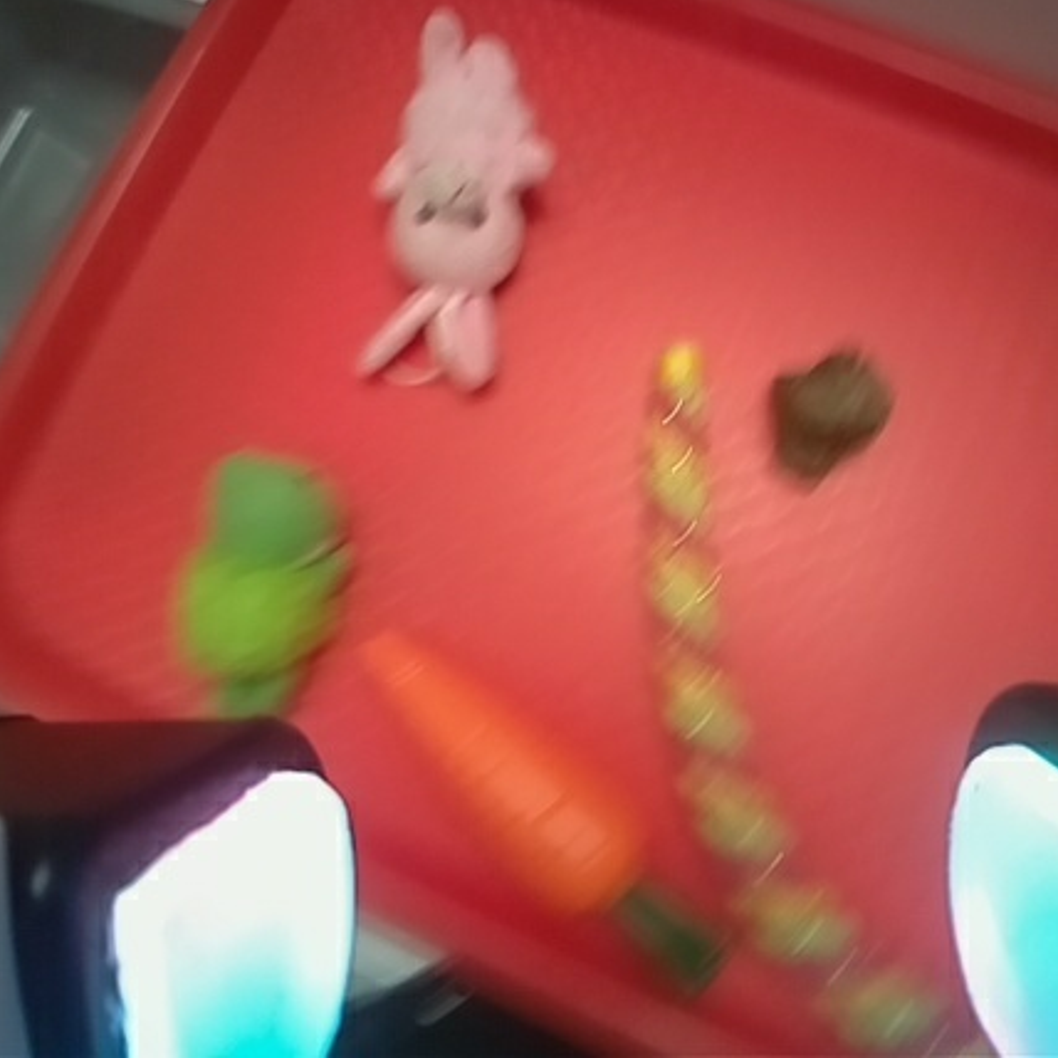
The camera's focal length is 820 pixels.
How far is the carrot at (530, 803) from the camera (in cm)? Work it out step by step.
True size ~ 14.0 cm
Endpoints: (364, 653), (716, 970)
Size in pixels = sqrt((716 - 364)**2 + (970 - 653)**2) = 474 px
Distance = focal length * true size / size in pixels = 820 * 14.0 / 474 = 24.2 cm
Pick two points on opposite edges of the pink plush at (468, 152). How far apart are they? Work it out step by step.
True size ~ 10.4 cm
Endpoints: (419, 333), (499, 42)
Size in pixels = sqrt((499 - 419)**2 + (333 - 42)**2) = 302 px
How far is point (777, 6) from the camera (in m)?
0.268
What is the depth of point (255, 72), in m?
0.286
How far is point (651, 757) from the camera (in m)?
0.244
